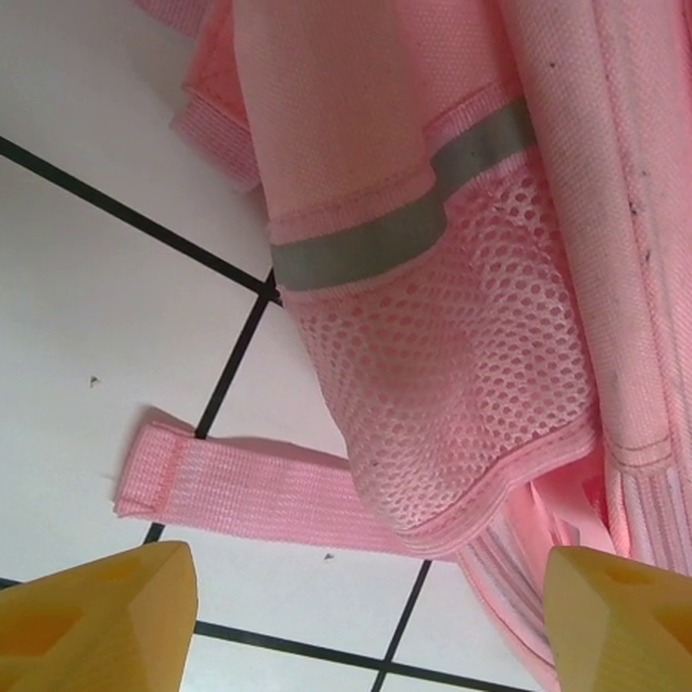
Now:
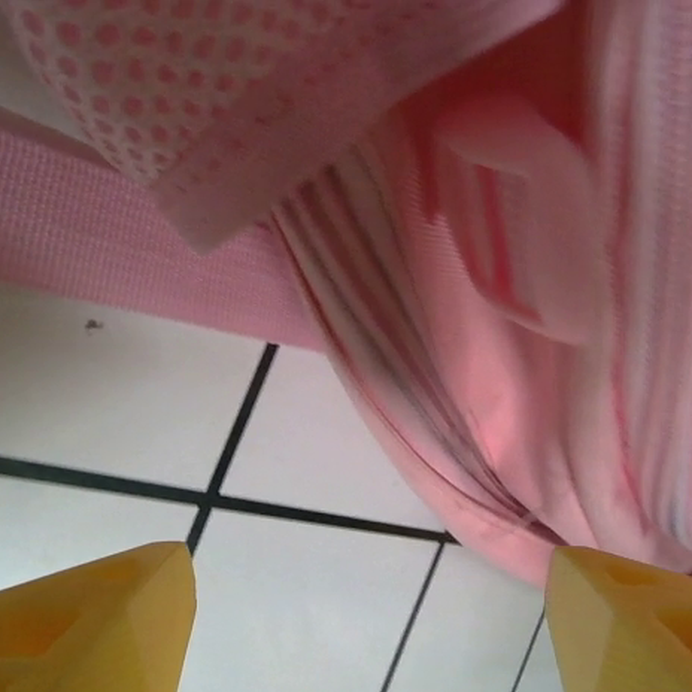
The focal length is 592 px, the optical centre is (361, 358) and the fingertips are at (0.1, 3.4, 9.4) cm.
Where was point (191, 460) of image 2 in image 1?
[375, 638]
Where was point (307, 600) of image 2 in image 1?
out of view
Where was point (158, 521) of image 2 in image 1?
[352, 680]
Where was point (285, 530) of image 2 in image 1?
[434, 690]
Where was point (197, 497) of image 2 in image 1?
[377, 664]
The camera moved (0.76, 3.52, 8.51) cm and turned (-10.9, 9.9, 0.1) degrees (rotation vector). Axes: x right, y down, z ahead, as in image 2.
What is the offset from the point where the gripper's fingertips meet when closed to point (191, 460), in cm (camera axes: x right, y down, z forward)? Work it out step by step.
In image 1: (375, 638)
Lens distortion: small
With the camera's turn undone = (375, 638) rotated by (10.9, -9.9, -0.1) degrees = (275, 512)
Shift in x = 275 - 191 = 84 px
Pixels from centre = 275 - 361 = -86 px
Depth = (focal length · move right - pixels from centre · move ahead) / shift = (592 · 0.76 - (-86) · 8.51) / 84 = (449.92 - (-731.86)) / 84 = 1181.78 / 84 = 14.1 cm
Right of the camera = (x - centre x) · depth / focal length = (191 - 361) · 14.1 / 592 = -4.0 cm
Down from the camera = (y - centre y) · depth / focal length = (460 - 358) · 14.1 / 592 = 2.4 cm
From the fingertips = (right, down, depth) - fingertips = (-4.0, 2.4, 14.1) - (0.1, 3.4, 9.4) = (-4.1, -1.0, 4.7) cm
Between the fingers? no
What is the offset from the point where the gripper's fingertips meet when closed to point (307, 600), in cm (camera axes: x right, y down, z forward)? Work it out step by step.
In image 1: out of view, so can't triangulate
Estimated depth ≈ 17.4 cm
Right of the camera = (x - centre x) · depth / focal length = (307 - 361) · 17.4 / 592 = -1.6 cm
Down from the camera = (y - centre y) · depth / focal length = (600 - 358) · 17.4 / 592 = 7.1 cm
From the fingertips = (right, down, depth) - fingertips = (-1.6, 7.1, 17.4) - (0.1, 3.4, 9.4) = (-1.7, 3.7, 8.0) cm
Between the fingers? no
